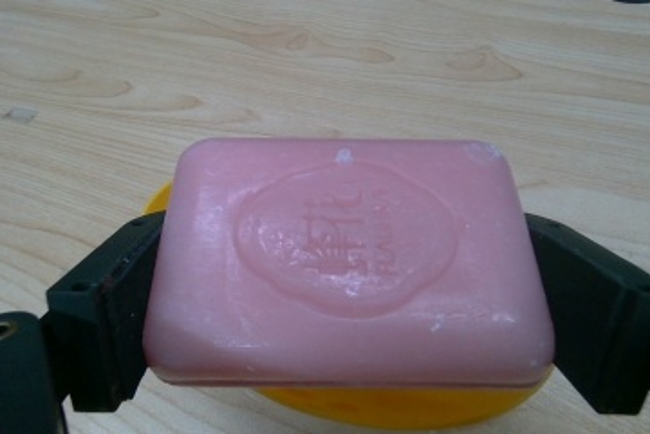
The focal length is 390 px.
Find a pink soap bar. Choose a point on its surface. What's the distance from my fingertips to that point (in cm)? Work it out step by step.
Where the fingertips would meet: at (337, 239), depth ≈ 11.2 cm
Pink soap bar: at (347, 272), depth ≈ 7.2 cm
Ahead = object depth − fingertip depth = 7.2 − 11.2 = -4.0 cm
Right of the fingertips ≈ -0.1 cm
Down from the fingertips ≈ 0.4 cm
Distance = √(ahead² + right² + down²) = √((-4.0)² + (-0.1)² + 0.4²) = 4.0 cm
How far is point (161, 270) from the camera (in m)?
0.08
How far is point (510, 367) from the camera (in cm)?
6.7
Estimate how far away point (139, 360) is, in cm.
7.3
